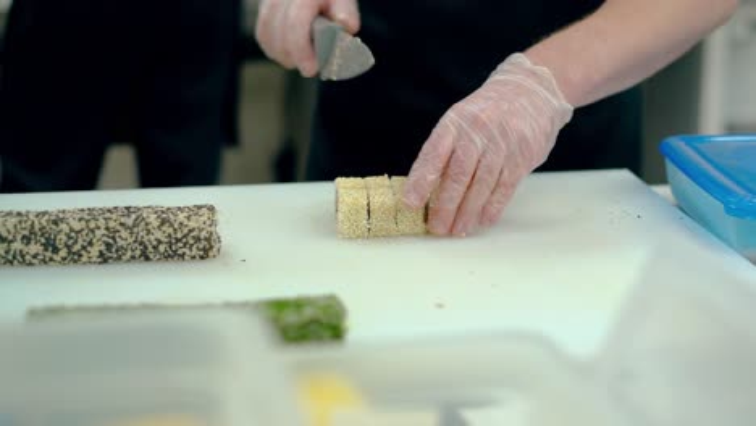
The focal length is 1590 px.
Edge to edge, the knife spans 0.04 m.
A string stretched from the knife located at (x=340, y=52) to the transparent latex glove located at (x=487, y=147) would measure 0.14 m.
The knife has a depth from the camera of 1.23 m.
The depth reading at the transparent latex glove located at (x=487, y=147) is 1.19 m.
